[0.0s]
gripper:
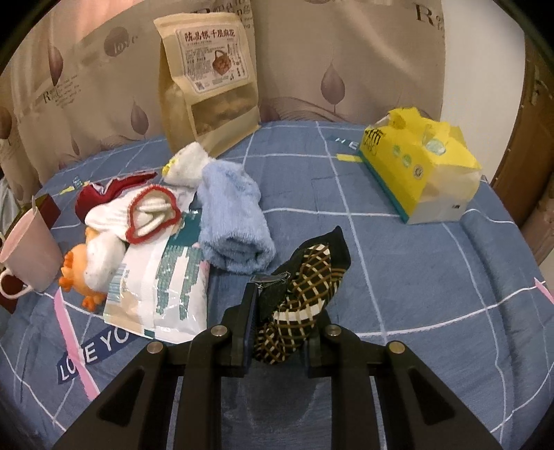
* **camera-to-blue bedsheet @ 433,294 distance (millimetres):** 140
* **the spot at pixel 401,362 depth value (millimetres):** 56
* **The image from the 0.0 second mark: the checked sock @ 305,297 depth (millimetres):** 78
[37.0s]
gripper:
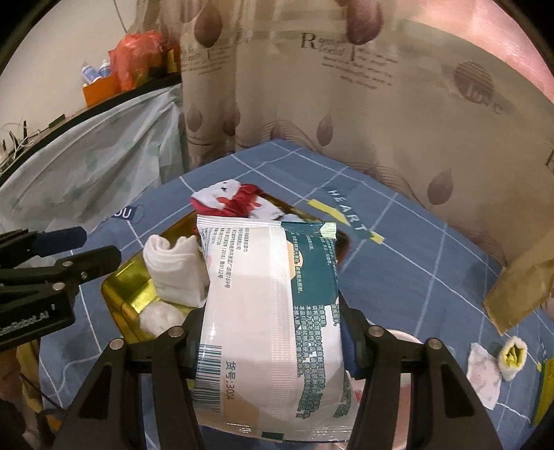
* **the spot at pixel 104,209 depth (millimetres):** 580
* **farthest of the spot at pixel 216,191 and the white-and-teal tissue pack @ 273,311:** spot at pixel 216,191
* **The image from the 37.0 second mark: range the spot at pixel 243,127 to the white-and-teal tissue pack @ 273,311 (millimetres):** 559
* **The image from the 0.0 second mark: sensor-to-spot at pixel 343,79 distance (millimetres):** 332
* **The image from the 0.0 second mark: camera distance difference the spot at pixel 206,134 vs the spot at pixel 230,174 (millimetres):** 91
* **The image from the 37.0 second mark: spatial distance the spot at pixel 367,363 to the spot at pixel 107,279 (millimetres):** 237
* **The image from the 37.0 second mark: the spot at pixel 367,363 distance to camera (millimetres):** 63
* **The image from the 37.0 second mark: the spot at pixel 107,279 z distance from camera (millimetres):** 169
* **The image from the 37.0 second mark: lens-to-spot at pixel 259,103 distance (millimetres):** 479
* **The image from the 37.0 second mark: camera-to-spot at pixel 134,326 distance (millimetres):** 183
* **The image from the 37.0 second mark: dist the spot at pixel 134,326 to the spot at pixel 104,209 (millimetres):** 637
